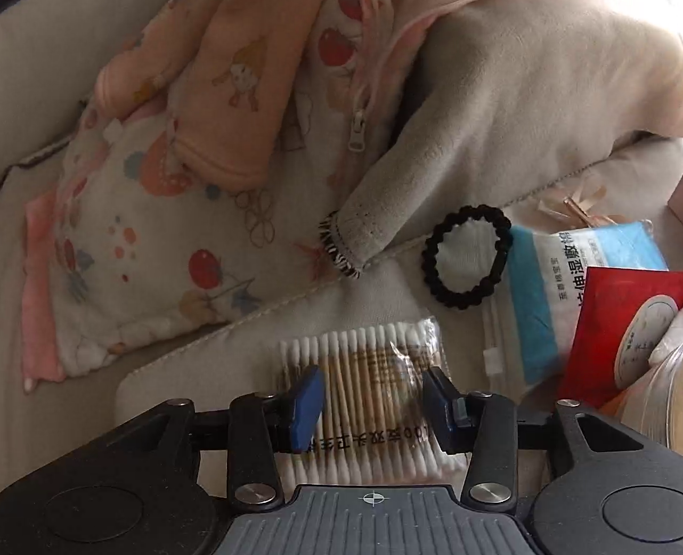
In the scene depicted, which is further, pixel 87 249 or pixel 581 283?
pixel 87 249

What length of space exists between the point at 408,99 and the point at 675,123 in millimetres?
257

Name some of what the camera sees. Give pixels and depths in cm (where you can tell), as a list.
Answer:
- red packet (621, 318): 13.6 cm
- blue-and-white cotton pad pack (578, 280)
- black hair tie (467, 258)

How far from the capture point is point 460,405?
0.105m

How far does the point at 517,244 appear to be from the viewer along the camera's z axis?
0.182 meters

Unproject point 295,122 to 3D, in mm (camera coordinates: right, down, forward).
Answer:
(-28, -92, 224)

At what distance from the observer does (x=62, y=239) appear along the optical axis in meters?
0.282

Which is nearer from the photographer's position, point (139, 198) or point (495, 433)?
point (495, 433)

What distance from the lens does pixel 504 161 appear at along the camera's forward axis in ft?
0.658

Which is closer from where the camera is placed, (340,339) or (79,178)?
(340,339)

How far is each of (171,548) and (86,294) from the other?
0.976 feet

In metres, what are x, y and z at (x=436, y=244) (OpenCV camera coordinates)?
(0.053, -0.019, 0.219)

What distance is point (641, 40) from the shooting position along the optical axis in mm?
169

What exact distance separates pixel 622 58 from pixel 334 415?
26.4 centimetres

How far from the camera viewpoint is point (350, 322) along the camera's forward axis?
20.6cm

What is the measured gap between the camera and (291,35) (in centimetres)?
18.4

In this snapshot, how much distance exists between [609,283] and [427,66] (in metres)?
0.122

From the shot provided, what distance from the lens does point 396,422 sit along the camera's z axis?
0.506 ft
